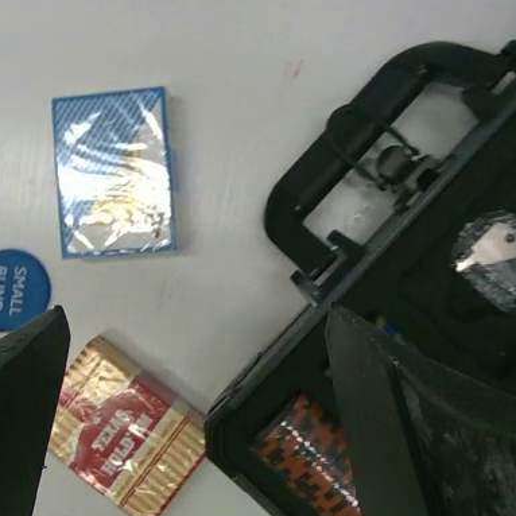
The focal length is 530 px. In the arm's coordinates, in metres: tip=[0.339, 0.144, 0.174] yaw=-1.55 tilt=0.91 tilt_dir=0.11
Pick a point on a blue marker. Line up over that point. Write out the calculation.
Blue marker: at (12, 288)
Going straight down, the gripper lands at: (238, 294)
Offset right in the image ≈ -0.136 m
Offset up in the image ≈ 0.004 m
Image right, in the arm's axes = (cos(yaw), sin(yaw)) = (cos(-1.55), sin(-1.55)) = (0.021, -1.000)
Image up, in the arm's axes = (-sin(yaw), cos(yaw)) = (1.000, 0.021)
Move = offset right × image right + offset up × image up = -0.136 × (0.021, -1.000) + 0.004 × (1.000, 0.021) = (0.001, 0.136) m
Goal = tip + move = (0.339, 0.144) + (0.001, 0.136) = (0.340, 0.280) m
Length of the move = √(0.001² + 0.136²) = 0.136 m
Already lined up (within 0.02 m)? 0.136 ≥ 0.02, so no
